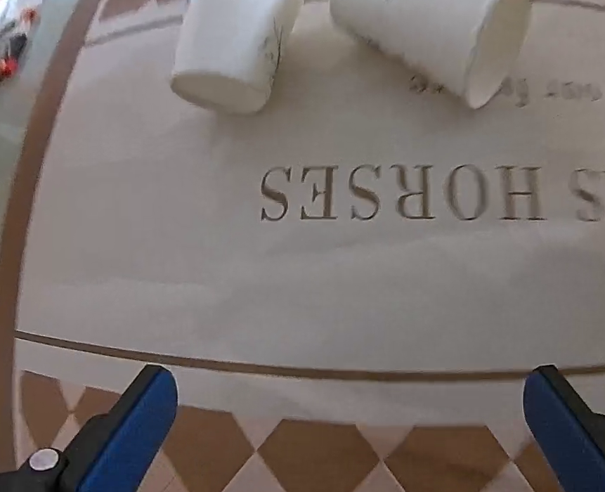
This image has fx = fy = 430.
Estimate the camera's range to the spot at pixel (282, 281).
Answer: around 21.0 centimetres
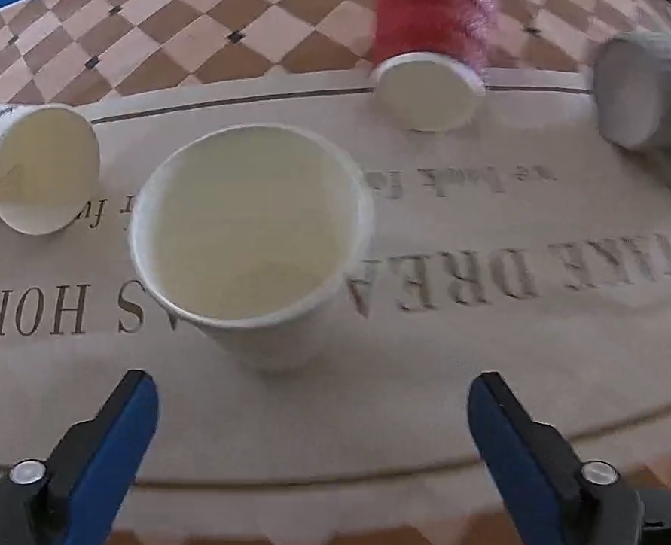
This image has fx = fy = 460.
Estimate the camera's range to the spot at pixel (502, 374).
Answer: around 20.3 centimetres
